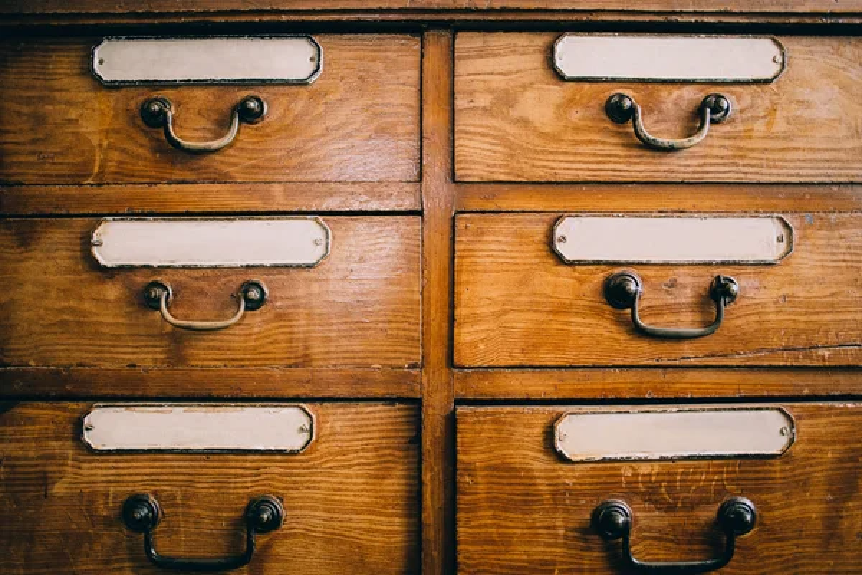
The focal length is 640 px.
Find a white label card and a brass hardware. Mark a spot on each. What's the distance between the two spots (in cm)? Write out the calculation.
White label card: pixel (211, 243), depth ~ 37.8 cm
Brass hardware: pixel (151, 516), depth ~ 37.6 cm
Difference across the image ~ 16.6 cm
Depth difference = 37.8 - 37.6 = 0.2 cm
Straight-line distance = sqrt(difference across the image**2 + depth difference**2) = sqrt(16.6**2 + 0.2**2) = 16.6 cm
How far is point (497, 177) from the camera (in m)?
0.38
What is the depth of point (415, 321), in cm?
38.0
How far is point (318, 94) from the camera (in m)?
0.38
